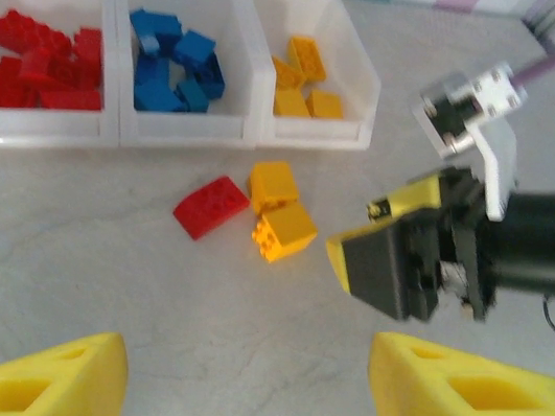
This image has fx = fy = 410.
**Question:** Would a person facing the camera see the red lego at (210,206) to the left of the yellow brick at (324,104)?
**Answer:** no

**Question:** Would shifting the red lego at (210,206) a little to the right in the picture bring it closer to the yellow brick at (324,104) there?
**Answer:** yes

